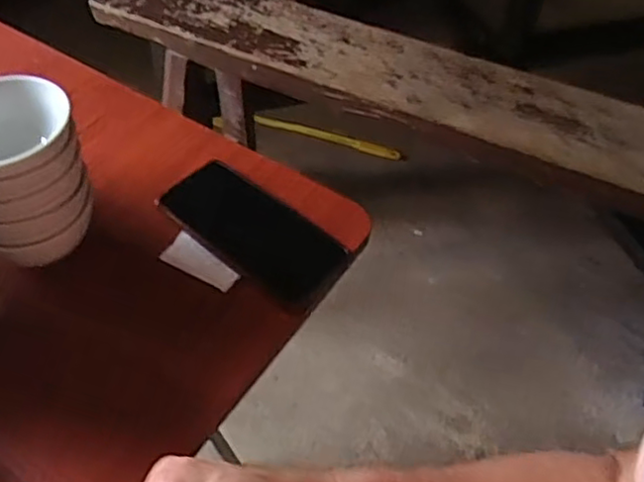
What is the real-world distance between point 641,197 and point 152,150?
1.520 ft

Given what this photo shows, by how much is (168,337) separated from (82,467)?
10.4cm

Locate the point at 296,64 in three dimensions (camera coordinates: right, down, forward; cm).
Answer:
(-3.4, -20.3, 75.2)

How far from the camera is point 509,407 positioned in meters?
1.088

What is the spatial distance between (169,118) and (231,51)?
0.175 meters

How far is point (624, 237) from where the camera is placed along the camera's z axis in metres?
1.052

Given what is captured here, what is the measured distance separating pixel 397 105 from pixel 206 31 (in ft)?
0.838

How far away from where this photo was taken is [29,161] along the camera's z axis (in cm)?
42.8

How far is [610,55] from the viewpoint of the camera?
133.9cm

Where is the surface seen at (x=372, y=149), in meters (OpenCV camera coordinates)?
(0.094, -0.192, 1.391)

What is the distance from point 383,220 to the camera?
1363mm

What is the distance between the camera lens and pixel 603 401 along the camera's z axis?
109.5 centimetres

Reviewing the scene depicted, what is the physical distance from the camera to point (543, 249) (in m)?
1.240

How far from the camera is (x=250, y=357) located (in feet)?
1.569

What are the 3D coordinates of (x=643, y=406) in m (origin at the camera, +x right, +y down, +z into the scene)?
(0.486, 0.254, 1.081)

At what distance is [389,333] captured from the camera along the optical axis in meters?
1.140

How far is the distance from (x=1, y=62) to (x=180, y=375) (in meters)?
0.454
